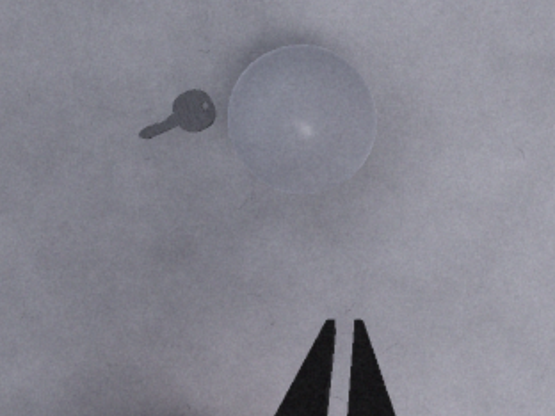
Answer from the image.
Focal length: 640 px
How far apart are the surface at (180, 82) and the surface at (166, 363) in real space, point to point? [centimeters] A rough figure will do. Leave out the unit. 15
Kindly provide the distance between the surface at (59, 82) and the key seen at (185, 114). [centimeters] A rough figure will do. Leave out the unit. 7
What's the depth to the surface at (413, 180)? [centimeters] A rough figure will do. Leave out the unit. 32
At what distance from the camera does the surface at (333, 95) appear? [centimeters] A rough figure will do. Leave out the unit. 26
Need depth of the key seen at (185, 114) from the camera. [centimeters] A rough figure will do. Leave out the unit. 34
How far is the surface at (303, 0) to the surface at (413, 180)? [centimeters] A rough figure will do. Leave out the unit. 10
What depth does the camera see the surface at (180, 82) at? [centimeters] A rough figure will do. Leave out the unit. 34
